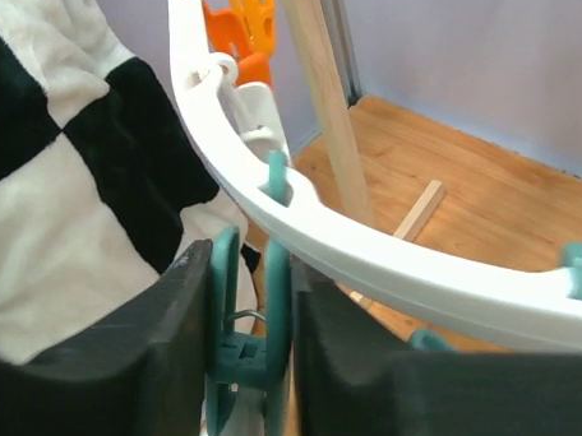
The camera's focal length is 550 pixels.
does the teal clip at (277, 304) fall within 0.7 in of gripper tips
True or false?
False.
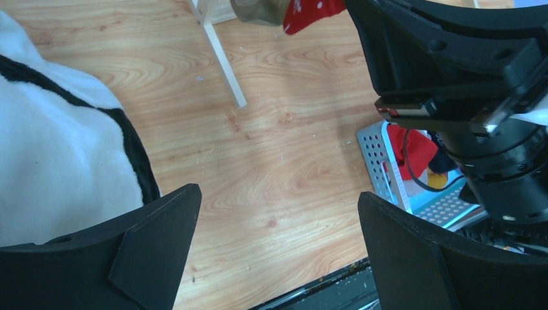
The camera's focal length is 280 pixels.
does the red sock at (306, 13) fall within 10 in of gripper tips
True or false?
True.
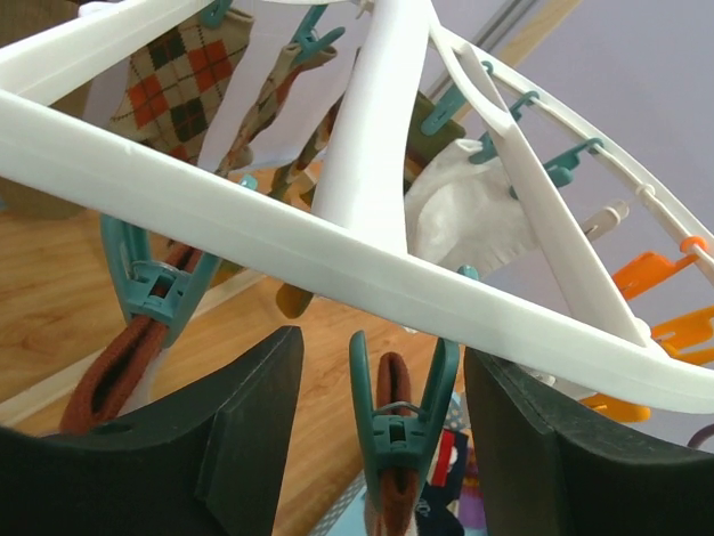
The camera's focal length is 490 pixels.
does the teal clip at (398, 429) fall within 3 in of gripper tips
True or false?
True.
